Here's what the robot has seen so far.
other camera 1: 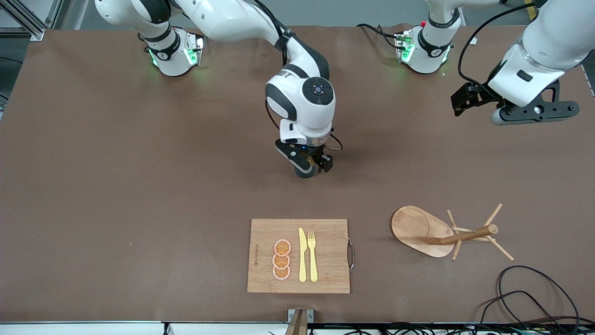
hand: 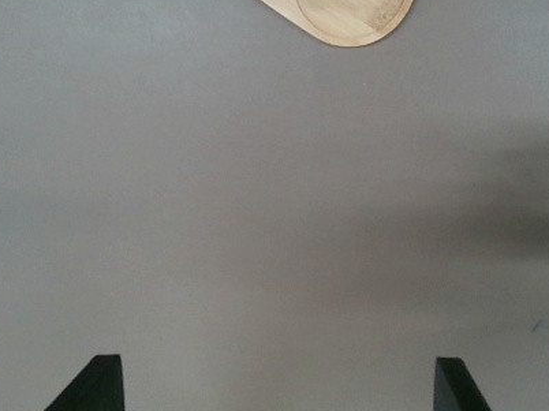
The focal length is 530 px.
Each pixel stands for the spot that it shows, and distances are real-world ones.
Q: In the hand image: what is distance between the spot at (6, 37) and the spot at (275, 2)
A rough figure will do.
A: 31 cm.
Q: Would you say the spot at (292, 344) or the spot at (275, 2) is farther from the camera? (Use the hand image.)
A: The spot at (292, 344).
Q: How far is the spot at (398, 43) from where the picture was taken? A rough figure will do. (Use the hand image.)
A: 56 cm.
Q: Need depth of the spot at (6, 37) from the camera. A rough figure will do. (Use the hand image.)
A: 61 cm.
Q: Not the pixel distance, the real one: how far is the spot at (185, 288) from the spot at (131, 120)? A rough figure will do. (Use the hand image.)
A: 21 cm.
